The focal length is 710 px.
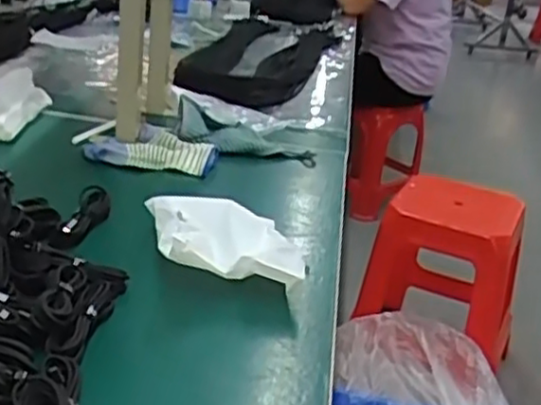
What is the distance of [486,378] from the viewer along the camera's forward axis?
1425mm

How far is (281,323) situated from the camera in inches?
27.66

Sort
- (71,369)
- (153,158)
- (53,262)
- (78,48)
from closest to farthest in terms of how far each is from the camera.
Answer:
(71,369), (53,262), (153,158), (78,48)

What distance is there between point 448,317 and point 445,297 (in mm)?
79

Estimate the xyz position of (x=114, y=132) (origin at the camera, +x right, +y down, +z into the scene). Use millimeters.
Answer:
(-237, -105, 1071)

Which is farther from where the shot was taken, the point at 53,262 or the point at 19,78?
the point at 19,78

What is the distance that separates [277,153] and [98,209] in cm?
35.2

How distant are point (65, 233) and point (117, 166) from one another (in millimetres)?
232

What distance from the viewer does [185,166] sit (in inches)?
40.53

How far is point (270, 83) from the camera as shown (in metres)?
1.274

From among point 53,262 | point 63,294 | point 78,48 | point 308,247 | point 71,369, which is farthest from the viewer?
point 78,48

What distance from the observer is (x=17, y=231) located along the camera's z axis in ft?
2.274

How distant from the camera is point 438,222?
180.6cm

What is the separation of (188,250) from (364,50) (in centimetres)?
161.7

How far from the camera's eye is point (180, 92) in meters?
1.175

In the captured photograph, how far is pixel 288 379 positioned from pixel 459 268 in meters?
1.514

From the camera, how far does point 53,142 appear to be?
1.067 m

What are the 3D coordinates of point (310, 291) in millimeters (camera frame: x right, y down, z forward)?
(43, 97, 778)

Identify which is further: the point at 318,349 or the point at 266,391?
the point at 318,349

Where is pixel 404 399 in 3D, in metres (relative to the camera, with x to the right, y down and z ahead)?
(0.272, 0.403, 1.470)

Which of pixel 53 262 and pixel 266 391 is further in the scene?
pixel 53 262

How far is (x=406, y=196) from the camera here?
6.182ft

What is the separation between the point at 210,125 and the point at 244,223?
37.7 cm
